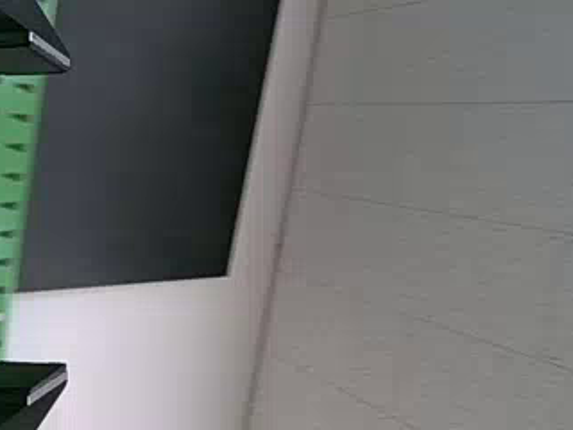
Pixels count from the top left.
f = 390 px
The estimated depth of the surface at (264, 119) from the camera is 1205 millimeters.
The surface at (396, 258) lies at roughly 1128 millimeters from the camera.
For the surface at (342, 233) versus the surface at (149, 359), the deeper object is the surface at (342, 233).
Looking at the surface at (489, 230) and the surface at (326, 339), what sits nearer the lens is the surface at (489, 230).
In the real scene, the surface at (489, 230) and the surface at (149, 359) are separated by 944 millimeters, point to point.
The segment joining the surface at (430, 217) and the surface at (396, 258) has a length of 149 millimeters.
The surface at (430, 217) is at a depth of 1081 millimeters.
